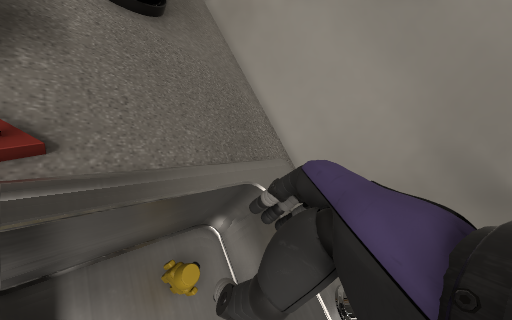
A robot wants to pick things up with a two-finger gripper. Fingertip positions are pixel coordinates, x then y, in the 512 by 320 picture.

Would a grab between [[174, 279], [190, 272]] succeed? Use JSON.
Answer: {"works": false, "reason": "too_narrow"}

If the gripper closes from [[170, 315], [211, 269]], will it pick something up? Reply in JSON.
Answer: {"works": false, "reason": "slips"}

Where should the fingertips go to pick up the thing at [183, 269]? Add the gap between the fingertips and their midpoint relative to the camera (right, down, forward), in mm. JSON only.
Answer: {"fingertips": [[160, 285], [201, 267]], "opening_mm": 61, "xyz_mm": [-111, 174, 281]}

